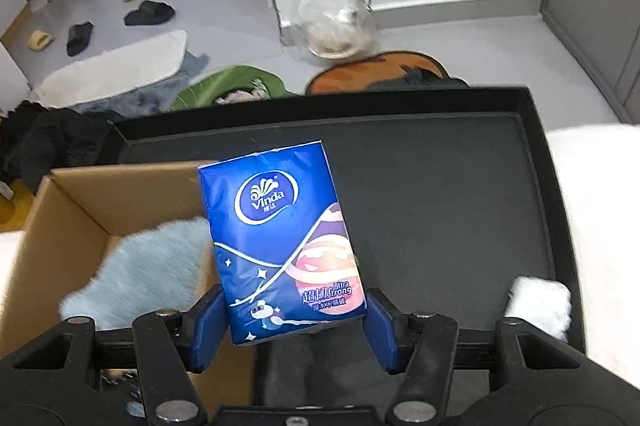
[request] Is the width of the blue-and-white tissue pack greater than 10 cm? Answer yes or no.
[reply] No.
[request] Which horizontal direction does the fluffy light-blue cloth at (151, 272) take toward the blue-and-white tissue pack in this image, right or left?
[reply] Right.
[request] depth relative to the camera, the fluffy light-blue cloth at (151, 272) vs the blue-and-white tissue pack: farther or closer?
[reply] Farther.
